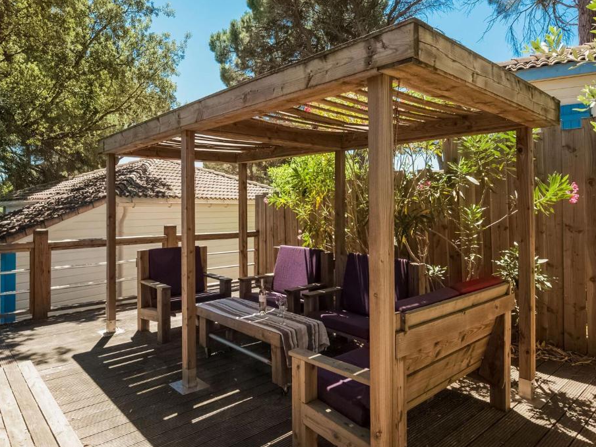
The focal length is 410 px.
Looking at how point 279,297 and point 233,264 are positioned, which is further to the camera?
point 233,264

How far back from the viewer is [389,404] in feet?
6.04

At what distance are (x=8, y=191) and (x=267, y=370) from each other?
9892mm

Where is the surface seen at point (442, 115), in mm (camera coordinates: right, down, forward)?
(1123, -838, 3167)

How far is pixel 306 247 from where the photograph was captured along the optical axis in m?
5.15

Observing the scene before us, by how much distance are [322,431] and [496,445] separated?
104 centimetres

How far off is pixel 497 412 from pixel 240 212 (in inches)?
156

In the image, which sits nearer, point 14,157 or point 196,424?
point 196,424

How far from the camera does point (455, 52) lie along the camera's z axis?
1.82 m

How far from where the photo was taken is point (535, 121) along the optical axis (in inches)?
107

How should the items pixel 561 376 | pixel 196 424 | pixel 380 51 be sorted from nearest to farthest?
pixel 380 51, pixel 196 424, pixel 561 376

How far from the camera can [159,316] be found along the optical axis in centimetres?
414

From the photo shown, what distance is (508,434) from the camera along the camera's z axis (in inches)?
96.7

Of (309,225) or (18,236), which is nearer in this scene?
(309,225)

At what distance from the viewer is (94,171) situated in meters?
12.7

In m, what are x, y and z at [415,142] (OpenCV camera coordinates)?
(1.09, -0.75, 3.78)

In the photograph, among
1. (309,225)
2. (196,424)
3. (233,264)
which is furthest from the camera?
(233,264)

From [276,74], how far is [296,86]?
0.67 feet

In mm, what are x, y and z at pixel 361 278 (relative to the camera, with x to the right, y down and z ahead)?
(612, 530, 3942)

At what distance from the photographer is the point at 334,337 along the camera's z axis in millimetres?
4070

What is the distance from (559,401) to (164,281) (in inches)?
151

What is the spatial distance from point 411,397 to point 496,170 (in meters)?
2.65

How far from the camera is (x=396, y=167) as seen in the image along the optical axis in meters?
4.51
